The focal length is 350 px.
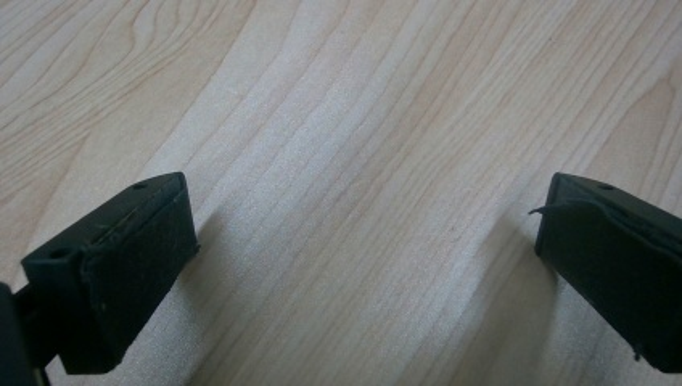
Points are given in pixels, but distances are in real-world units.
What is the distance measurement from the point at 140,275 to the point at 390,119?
0.079 m

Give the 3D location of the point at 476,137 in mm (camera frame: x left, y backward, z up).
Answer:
(-42, -108, 17)

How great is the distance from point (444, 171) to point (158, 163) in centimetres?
8.5

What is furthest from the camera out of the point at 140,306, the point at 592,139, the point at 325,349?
the point at 592,139

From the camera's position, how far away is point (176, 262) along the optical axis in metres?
0.076

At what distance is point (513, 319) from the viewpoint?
0.089m

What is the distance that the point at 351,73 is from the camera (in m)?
0.116

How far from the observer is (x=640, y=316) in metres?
0.061

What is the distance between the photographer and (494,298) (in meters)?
0.090

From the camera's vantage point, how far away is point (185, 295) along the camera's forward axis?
9.0cm

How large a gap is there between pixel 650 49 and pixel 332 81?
112mm

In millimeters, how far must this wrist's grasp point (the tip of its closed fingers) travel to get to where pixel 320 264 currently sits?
29

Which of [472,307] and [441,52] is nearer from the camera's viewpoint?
[472,307]

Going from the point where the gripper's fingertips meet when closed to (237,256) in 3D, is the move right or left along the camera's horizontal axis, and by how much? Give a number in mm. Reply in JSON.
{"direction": "left", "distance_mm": 38}

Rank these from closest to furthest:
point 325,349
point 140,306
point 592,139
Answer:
point 140,306
point 325,349
point 592,139

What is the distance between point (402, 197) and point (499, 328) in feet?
0.138

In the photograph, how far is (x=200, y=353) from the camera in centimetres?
8.5

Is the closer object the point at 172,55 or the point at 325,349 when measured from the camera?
the point at 325,349

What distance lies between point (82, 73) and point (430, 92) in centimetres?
11.6

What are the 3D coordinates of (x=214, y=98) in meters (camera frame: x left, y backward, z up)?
(0.041, -0.112, 0.030)

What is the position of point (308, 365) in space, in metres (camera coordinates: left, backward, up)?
(0.008, -0.085, -0.042)

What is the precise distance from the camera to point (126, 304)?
0.060m

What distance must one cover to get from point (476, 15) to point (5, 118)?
0.161 m

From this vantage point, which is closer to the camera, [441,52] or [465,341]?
[465,341]

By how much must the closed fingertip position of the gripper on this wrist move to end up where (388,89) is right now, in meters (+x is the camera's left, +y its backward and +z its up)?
(-0.006, -0.002, 0.036)

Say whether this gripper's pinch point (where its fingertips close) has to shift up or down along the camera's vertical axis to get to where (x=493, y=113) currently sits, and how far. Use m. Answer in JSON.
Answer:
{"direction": "up", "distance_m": 0.027}

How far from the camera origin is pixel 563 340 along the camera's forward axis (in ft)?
0.285
